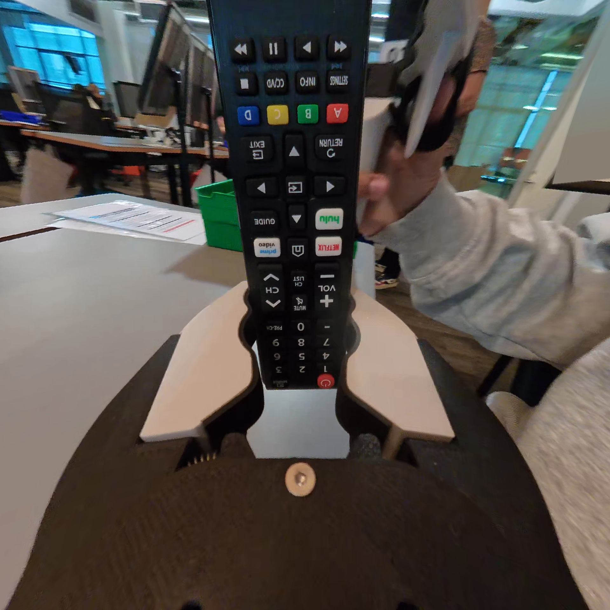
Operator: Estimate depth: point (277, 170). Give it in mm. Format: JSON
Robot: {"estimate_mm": 87}
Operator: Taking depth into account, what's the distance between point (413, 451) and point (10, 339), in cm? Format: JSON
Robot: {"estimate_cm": 34.9}
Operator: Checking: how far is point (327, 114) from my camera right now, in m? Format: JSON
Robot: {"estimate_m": 0.079}
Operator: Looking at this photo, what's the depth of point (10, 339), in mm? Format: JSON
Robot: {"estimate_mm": 239}
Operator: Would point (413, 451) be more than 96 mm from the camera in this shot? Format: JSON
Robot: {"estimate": false}
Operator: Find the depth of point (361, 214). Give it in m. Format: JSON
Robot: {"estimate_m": 0.219}
